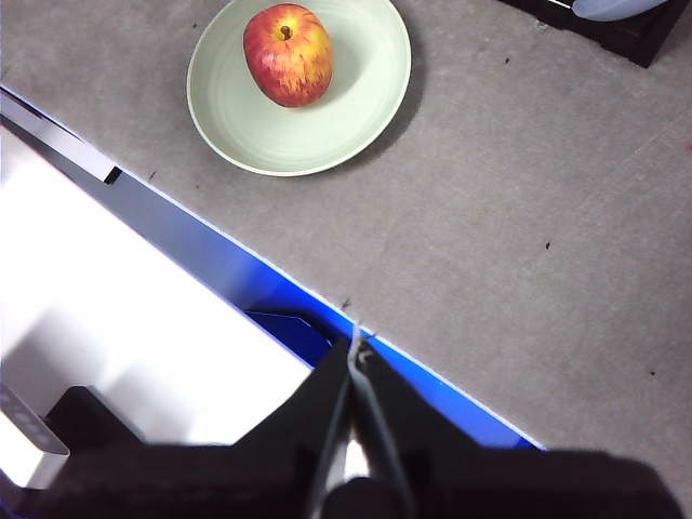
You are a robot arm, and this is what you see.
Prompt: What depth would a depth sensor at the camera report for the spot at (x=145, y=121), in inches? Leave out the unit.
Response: 18.2

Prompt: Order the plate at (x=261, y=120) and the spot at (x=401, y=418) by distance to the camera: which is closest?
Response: spot at (x=401, y=418)

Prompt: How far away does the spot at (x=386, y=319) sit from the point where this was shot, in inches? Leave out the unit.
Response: 15.0

